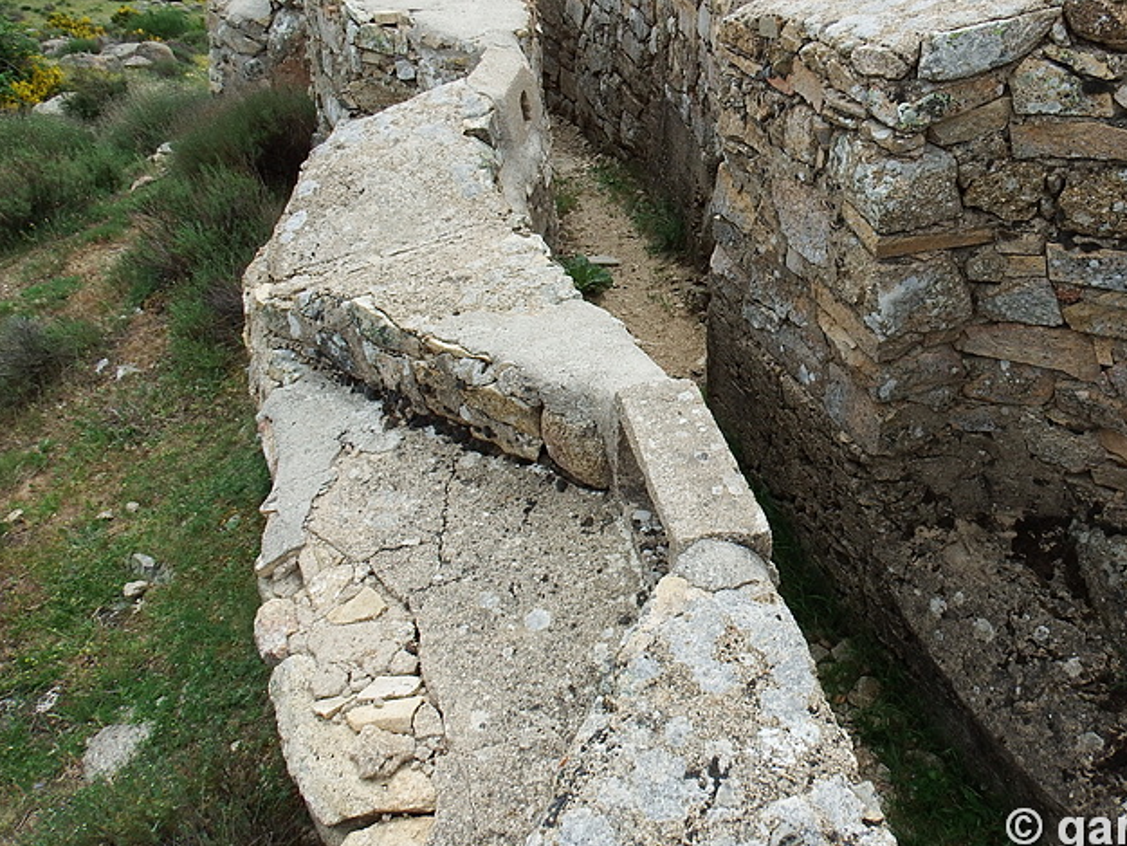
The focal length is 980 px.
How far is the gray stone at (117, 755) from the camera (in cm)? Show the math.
Edge pixels: (84, 776), (150, 723)
Real size ≈ 28.3 cm
Size in pixels = √((150 − 84)² + (776 − 723)²) = 85 px
Distance from the camera = focal length × real size / size in pixels = 980 × 28.3 / 85 = 326.3 cm
